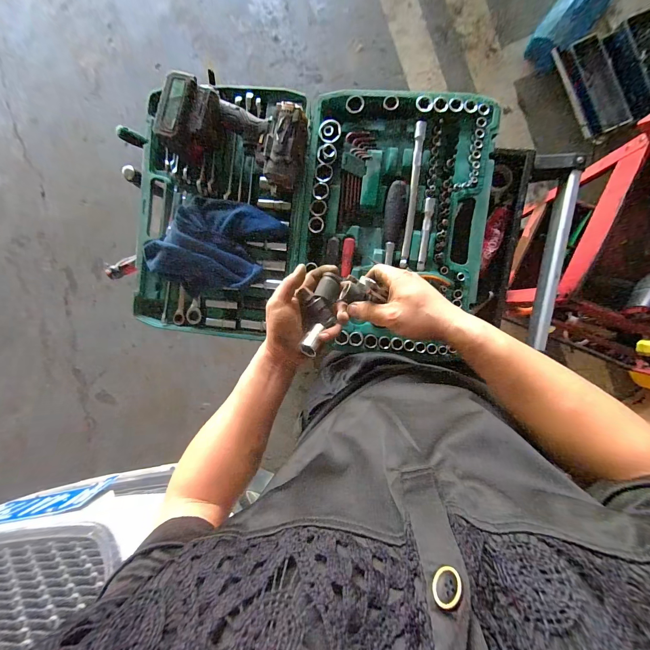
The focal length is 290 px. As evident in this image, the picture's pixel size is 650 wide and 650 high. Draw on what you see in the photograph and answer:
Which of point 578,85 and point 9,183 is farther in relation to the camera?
point 9,183

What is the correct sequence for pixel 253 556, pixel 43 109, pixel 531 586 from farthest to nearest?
pixel 43 109 > pixel 253 556 > pixel 531 586

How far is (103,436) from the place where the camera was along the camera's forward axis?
1321 millimetres

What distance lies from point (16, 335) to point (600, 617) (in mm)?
1813

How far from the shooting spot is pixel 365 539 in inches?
6.82

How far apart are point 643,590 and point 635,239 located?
66.9 cm

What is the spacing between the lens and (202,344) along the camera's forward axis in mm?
1333

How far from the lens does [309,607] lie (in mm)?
137

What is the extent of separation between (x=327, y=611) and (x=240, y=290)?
47.4cm

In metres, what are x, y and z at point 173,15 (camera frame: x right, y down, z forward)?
(-0.640, -1.306, 1.217)

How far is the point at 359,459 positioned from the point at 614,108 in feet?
4.874

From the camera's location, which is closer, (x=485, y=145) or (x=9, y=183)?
(x=485, y=145)

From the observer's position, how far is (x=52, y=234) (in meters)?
1.209

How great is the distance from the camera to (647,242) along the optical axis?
0.540 meters

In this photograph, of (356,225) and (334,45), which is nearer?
(356,225)

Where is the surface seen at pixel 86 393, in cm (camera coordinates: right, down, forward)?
(-107.4, 30.6, 129.7)

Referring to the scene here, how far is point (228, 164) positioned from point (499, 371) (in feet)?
1.738

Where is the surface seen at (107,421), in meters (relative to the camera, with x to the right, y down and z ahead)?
(-0.991, 0.438, 1.312)

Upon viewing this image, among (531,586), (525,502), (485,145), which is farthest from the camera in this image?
(485,145)

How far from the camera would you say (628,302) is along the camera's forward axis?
0.520 meters

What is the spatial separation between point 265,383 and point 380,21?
160.0 centimetres

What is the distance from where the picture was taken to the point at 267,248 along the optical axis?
1.714 ft

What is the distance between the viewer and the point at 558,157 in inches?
19.74
